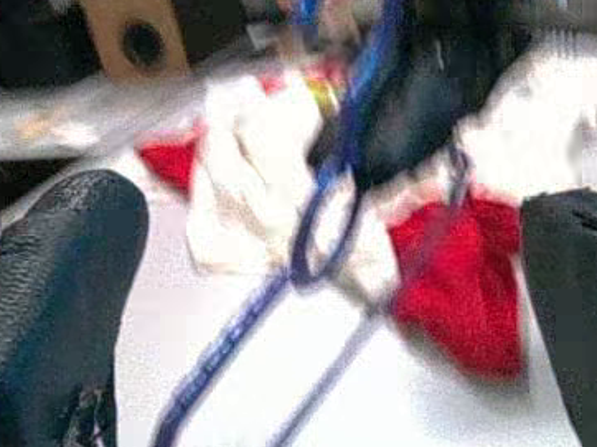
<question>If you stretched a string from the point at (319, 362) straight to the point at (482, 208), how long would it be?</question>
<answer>~0.197 m</answer>
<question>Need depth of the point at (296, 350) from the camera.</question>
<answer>~0.514 m</answer>
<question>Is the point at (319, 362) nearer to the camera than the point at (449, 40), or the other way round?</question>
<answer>The point at (449, 40)</answer>
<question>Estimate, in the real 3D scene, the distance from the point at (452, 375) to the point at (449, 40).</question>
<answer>~0.273 m</answer>
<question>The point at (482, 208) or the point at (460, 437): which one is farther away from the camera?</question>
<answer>The point at (482, 208)</answer>
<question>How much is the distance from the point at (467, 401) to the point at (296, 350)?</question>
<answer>~0.132 m</answer>
